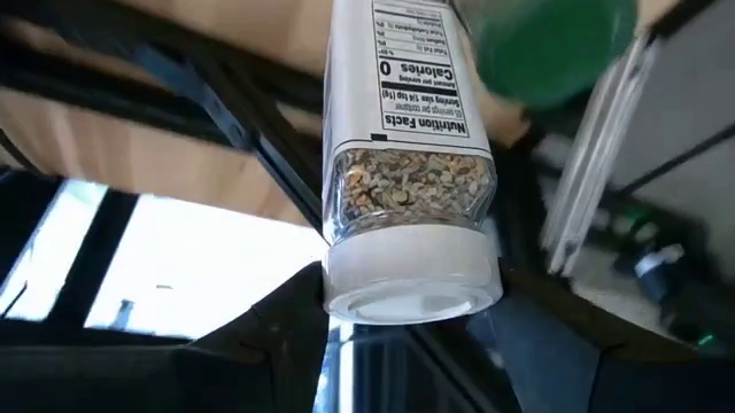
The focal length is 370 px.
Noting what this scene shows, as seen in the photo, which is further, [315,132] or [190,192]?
[190,192]

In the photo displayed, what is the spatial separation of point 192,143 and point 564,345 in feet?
0.96

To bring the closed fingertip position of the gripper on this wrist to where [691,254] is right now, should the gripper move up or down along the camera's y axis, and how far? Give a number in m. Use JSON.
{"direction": "down", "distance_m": 0.027}

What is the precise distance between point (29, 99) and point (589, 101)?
0.38 m

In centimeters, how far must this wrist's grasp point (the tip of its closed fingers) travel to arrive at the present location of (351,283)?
3.4

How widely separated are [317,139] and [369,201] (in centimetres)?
19.5

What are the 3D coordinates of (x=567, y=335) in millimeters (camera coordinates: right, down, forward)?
(34, 22, 64)

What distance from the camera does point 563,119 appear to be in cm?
26.8

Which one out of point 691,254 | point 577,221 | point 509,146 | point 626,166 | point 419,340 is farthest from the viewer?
point 691,254

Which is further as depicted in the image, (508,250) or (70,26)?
(508,250)

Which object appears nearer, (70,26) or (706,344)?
(70,26)

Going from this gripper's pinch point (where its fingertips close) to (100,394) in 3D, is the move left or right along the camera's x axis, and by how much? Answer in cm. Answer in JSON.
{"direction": "left", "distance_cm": 3.6}

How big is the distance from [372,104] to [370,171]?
1.7 cm

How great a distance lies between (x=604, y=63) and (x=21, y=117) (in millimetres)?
359

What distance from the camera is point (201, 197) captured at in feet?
1.16

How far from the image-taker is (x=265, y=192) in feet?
1.14

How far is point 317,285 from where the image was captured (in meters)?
0.09

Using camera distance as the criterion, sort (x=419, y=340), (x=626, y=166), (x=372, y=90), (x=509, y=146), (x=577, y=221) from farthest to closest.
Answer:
(x=626, y=166) > (x=509, y=146) > (x=577, y=221) > (x=419, y=340) > (x=372, y=90)

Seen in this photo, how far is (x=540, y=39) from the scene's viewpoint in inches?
4.15

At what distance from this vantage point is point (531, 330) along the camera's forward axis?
2.99 inches

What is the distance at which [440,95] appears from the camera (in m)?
0.09

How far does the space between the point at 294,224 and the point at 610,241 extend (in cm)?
34.4

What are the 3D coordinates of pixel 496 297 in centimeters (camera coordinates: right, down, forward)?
(2.9, 2.0, 8.6)

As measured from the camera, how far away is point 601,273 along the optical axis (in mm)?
442

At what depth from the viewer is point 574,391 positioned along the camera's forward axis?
6.3 cm

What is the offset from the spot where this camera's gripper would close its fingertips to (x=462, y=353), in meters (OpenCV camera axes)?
(0.034, 0.049, 0.066)

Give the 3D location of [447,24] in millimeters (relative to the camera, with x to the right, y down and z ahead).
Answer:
(22, -53, 106)
